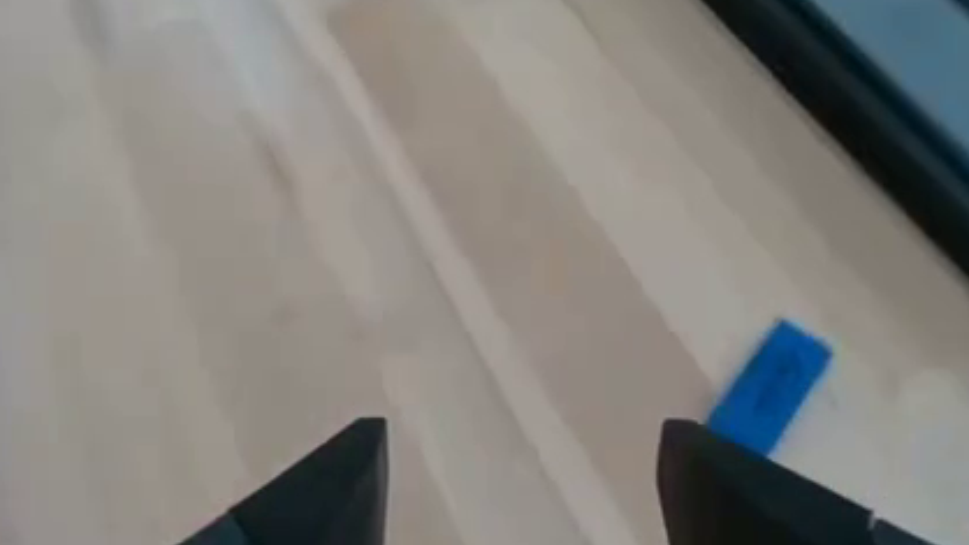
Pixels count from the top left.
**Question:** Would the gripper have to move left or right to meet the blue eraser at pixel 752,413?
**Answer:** For the blue eraser at pixel 752,413, it's right.

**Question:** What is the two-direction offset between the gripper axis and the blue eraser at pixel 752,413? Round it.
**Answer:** The gripper should go 8 centimeters right and 5 centimeters down.

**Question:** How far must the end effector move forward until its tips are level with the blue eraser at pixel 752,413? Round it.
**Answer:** Something like 11 centimeters.

